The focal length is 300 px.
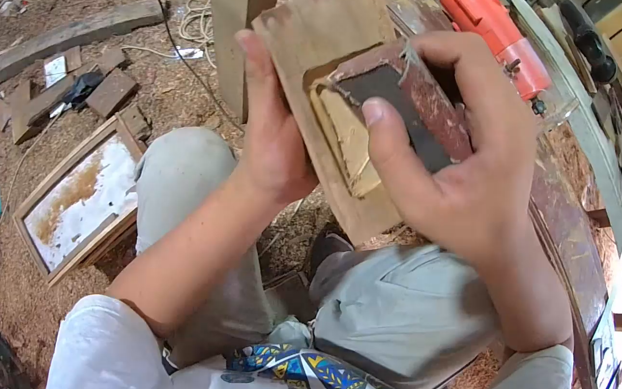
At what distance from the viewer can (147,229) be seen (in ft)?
1.006

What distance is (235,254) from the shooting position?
24.9 cm

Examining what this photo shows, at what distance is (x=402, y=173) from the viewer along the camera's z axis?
0.450ft

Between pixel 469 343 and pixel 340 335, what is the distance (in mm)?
181

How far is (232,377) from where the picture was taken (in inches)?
9.48

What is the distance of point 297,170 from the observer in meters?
0.213

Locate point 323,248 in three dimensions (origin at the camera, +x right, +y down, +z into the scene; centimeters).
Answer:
(3.3, 14.4, 78.4)

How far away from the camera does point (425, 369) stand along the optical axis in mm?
296

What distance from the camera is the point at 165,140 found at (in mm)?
307

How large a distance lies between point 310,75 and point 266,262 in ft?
2.351

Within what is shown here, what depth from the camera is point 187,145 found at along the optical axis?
30.3cm

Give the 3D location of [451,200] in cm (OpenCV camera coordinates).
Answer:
(6.9, 0.4, 13.5)

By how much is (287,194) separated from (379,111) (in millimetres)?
110

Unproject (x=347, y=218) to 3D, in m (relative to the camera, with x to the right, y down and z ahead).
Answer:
(0.025, 0.017, 0.205)

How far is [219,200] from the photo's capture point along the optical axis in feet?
0.747
